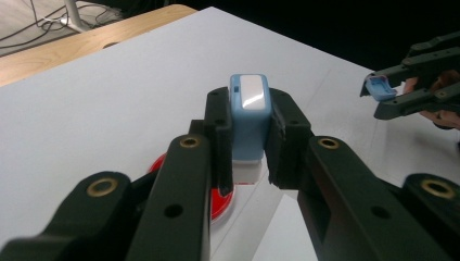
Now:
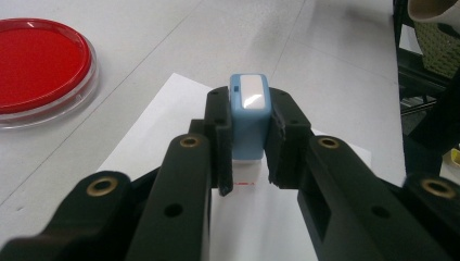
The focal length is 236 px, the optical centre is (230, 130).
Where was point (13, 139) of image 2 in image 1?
hidden
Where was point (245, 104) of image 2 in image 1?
moved
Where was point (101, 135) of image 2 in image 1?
[241, 246]
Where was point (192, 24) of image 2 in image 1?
hidden
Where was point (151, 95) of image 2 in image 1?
[270, 212]
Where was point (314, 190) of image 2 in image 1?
on the gripper
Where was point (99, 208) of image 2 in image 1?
on the gripper
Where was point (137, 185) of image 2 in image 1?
on the gripper
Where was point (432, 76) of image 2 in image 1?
out of view
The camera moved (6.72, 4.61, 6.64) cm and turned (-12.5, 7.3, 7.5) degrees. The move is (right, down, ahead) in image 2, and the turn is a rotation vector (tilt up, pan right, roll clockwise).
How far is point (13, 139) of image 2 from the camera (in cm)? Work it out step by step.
Same point in image 1: hidden, so can't triangulate
Depth by eye ~ 12.5 cm
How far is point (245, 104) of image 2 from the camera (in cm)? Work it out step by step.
Same point in image 1: it moved, so can't triangulate
Depth by eye ~ 9.0 cm
